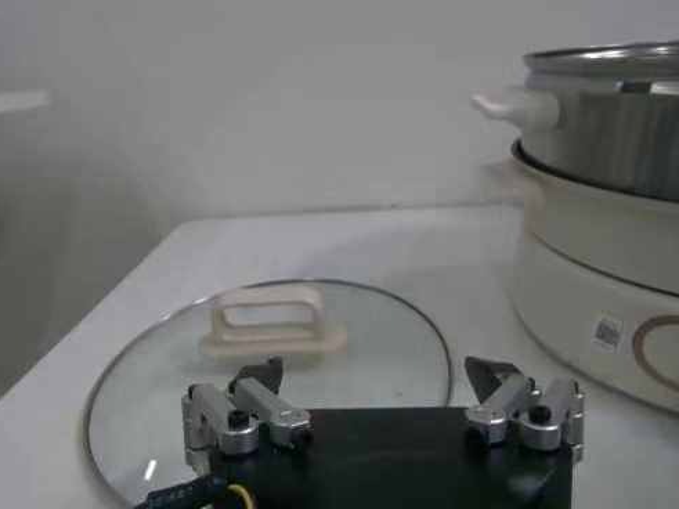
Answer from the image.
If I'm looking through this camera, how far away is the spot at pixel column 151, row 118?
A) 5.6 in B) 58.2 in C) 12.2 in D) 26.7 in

D

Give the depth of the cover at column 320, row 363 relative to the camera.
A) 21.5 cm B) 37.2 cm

B

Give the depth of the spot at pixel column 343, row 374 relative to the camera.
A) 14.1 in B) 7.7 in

A

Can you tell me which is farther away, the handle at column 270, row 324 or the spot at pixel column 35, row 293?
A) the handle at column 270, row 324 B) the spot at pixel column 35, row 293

B

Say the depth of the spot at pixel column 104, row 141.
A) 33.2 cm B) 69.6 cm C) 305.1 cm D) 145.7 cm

B

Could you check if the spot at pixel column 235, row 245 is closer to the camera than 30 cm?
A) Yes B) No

B

